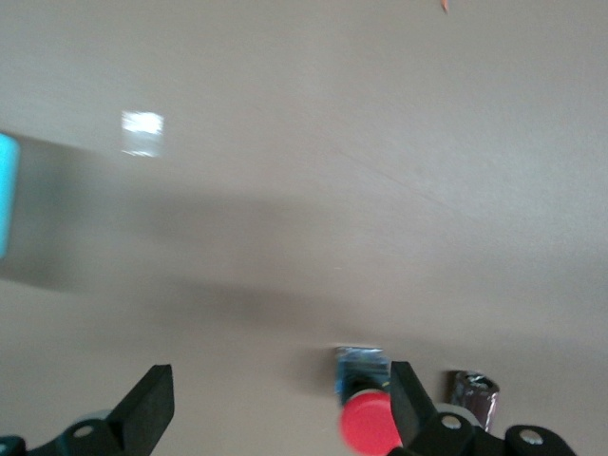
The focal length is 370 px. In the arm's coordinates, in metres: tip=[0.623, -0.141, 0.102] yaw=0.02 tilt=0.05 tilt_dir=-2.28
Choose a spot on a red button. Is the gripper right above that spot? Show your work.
Red button: at (370, 424)
Spot straight below the gripper: (298, 296)
Offset right in the image ≈ 0.044 m
Offset up in the image ≈ -0.053 m
Image right, in the arm's axes = (cos(yaw), sin(yaw)) = (cos(0.02), sin(0.02)) = (1.000, 0.020)
Image up, in the arm's axes = (-sin(yaw), cos(yaw)) = (-0.020, 1.000)
Move = offset right × image right + offset up × image up = 0.044 × (1.000, 0.020) + (-0.053) × (-0.020, 1.000) = (0.045, -0.052) m
New position = tip + move = (0.623, -0.141) + (0.045, -0.052) = (0.668, -0.193) m
Length of the move = √(0.045² + (-0.052)²) = 0.069 m
Lined up (within 0.02 m)? 0.069 ≥ 0.02, so no
